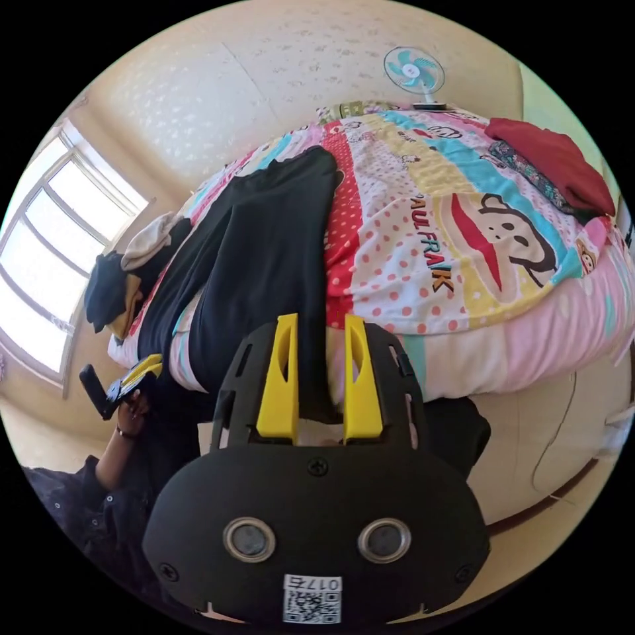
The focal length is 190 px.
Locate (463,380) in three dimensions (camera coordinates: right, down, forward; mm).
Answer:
(125, 48, 122)

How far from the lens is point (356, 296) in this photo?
16.2 centimetres

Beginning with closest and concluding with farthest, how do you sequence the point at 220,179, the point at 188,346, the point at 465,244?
the point at 465,244 < the point at 188,346 < the point at 220,179

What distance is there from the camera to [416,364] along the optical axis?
0.437ft

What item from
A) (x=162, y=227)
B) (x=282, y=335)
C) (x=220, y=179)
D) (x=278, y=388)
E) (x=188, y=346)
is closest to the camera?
(x=278, y=388)

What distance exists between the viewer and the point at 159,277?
500 millimetres

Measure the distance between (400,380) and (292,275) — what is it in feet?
0.545

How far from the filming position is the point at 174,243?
516mm

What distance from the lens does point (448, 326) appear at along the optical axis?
0.124m

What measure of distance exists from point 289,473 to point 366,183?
0.354 metres

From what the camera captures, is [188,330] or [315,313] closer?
[315,313]

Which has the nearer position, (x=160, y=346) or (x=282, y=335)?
(x=282, y=335)

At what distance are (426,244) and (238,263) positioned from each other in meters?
0.246

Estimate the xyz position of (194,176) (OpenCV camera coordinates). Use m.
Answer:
(-1.043, -1.273, 1.107)

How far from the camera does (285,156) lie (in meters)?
0.549

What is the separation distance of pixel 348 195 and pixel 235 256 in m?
0.206

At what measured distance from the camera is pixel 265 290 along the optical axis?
21.4 cm

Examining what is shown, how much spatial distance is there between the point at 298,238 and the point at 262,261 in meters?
0.060

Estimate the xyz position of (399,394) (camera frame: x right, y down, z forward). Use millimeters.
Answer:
(36, 30, 69)

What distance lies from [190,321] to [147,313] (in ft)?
0.783

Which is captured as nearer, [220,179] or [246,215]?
[246,215]

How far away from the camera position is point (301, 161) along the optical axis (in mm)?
397

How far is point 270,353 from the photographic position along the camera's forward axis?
3.49 inches
